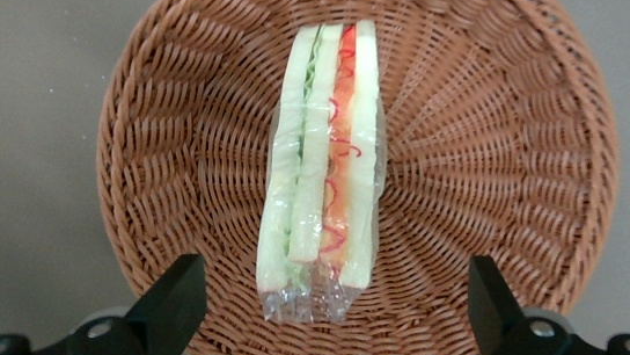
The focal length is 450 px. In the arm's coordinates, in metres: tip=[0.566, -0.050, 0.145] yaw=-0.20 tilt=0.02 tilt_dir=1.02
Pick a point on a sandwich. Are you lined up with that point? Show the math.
Sandwich: pixel (326, 171)
Where the gripper would land: (344, 234)
Offset right in the image ≈ -0.009 m
Offset up in the image ≈ 0.023 m
Image right, in the arm's axes = (cos(yaw), sin(yaw)) = (cos(-0.20), sin(-0.20)) = (0.980, -0.199)
Image up, in the arm's axes = (-sin(yaw), cos(yaw)) = (0.199, 0.980)
Move = offset right × image right + offset up × image up = -0.009 × (0.980, -0.199) + 0.023 × (0.199, 0.980) = (-0.004, 0.024) m
Target = tip + move = (0.566, -0.050) + (-0.004, 0.024) = (0.562, -0.026) m
Length of the move = √((-0.004)² + 0.024²) = 0.024 m
Lined up (within 0.02 m)? 0.024 ≥ 0.02, so no
